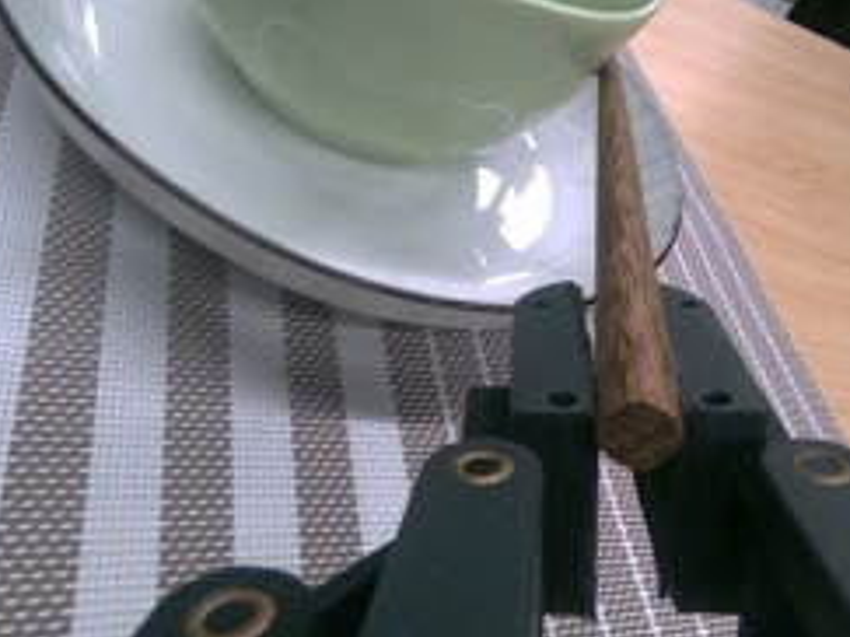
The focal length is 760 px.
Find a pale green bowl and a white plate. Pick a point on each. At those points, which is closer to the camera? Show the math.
Pale green bowl: pixel (411, 50), depth ≈ 15.3 cm
White plate: pixel (411, 243), depth ≈ 18.9 cm
Comparison: 15.3 < 18.9
Closer to the camera: pale green bowl
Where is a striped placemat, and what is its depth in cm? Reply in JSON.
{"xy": [92, 421], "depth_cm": 13.0}
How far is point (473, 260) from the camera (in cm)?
19.5
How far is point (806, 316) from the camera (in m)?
0.281
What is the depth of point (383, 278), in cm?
17.2
